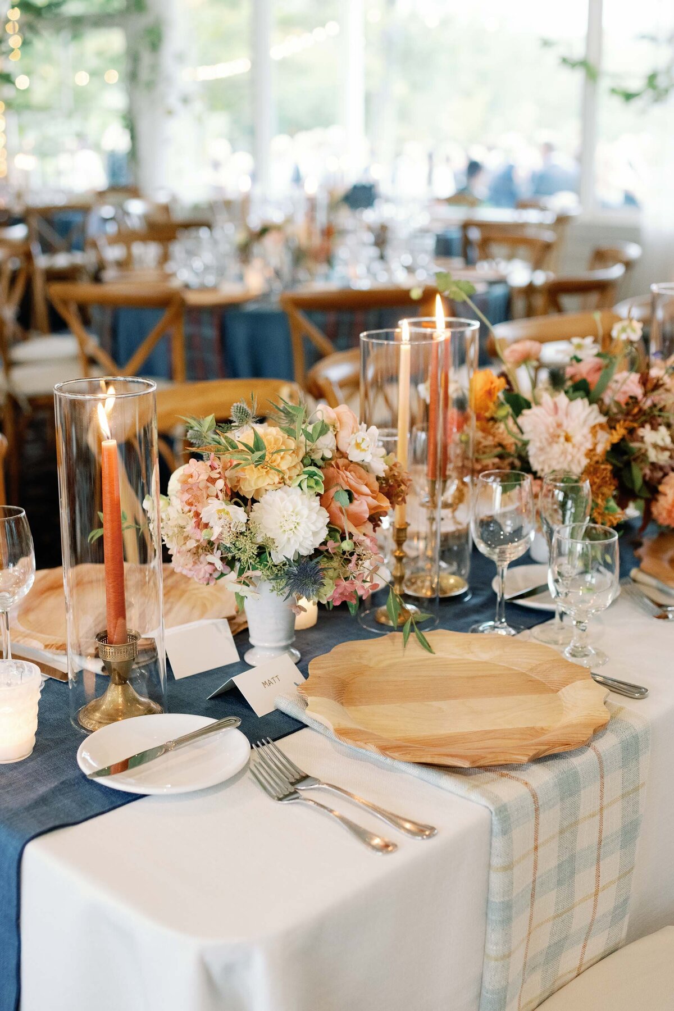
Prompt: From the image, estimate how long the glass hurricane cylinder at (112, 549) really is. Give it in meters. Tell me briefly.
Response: 0.33 m end to end.

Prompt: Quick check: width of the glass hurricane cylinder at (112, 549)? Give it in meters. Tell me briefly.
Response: About 0.09 m, judging by the image.

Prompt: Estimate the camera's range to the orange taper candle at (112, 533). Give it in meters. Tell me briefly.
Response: About 1.56 m.

